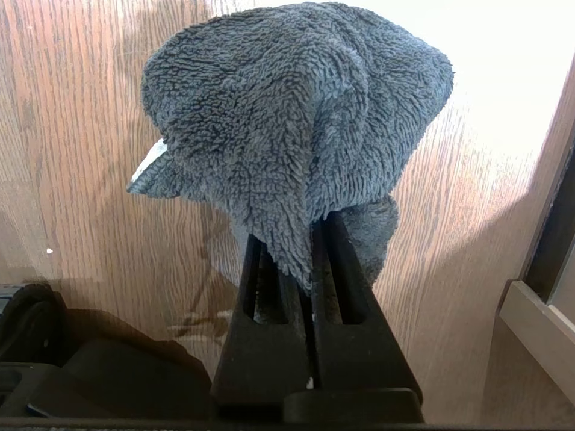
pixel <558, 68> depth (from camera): 483 mm
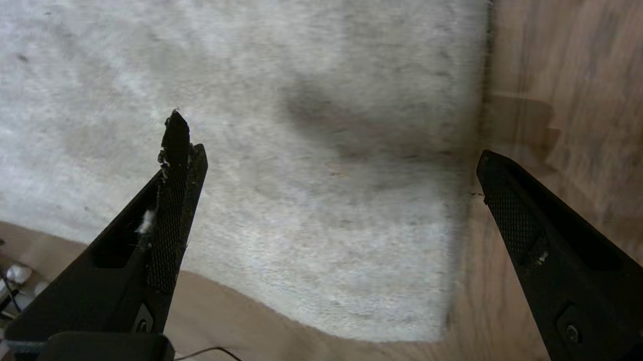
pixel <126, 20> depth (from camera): 169 mm
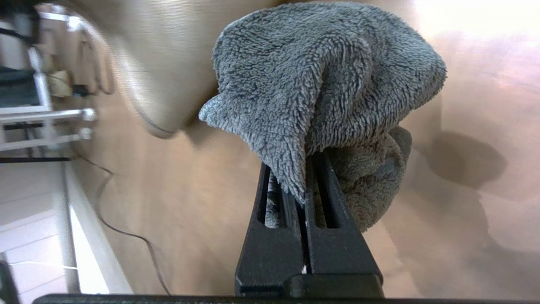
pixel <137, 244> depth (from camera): 1016 mm
